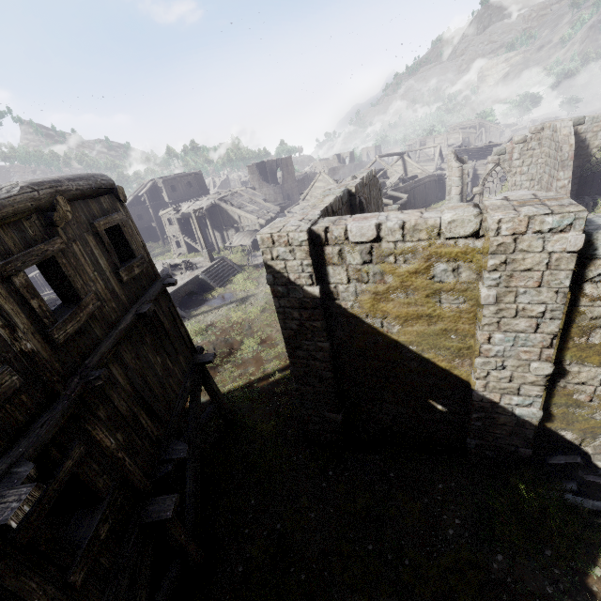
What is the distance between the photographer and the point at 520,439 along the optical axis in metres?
7.15

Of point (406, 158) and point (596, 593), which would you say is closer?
point (596, 593)

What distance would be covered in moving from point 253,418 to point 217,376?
440 cm

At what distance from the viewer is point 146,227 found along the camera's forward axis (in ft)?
165

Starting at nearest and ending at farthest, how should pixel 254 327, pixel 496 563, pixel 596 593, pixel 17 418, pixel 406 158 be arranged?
pixel 17 418, pixel 596 593, pixel 496 563, pixel 254 327, pixel 406 158

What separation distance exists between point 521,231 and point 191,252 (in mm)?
35694

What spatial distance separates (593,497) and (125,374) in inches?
401

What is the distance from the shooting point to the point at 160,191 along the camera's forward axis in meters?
43.5

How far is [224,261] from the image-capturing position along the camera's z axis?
28.1 meters

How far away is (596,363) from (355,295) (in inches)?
194

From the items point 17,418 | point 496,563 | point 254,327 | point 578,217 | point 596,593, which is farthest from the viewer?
point 254,327

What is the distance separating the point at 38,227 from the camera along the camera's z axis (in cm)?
503

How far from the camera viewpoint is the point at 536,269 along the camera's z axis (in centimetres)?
526

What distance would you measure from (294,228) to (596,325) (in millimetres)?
6160

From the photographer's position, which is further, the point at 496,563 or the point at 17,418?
the point at 496,563

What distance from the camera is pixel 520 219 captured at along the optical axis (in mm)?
4973

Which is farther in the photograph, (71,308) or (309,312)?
(309,312)

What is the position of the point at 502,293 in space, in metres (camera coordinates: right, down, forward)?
(3.80, -0.13, 5.65)

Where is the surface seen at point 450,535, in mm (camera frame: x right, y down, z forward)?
(3386, 5318, 6793)

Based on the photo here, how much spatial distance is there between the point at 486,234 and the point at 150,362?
25.3ft

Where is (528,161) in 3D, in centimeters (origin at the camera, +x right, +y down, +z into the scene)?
(1499, -918, 1978)

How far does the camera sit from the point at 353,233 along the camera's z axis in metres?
6.41

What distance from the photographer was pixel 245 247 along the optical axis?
35344mm
